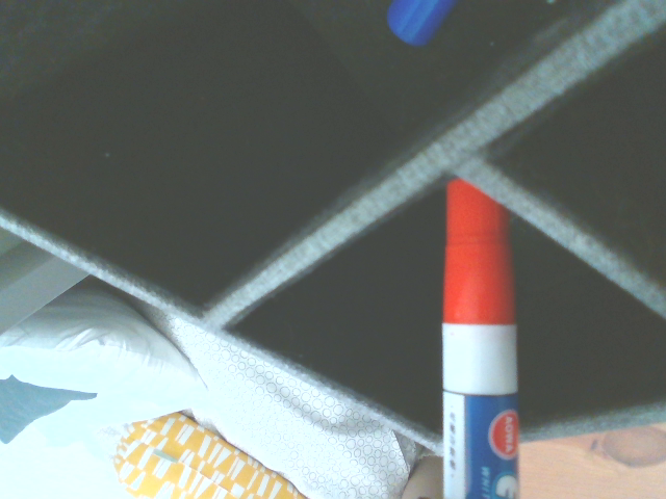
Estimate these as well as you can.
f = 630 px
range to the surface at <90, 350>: 0.914 m
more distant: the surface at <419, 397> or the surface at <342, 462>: the surface at <342, 462>
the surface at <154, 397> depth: 1.066 m
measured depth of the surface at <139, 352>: 0.972 m
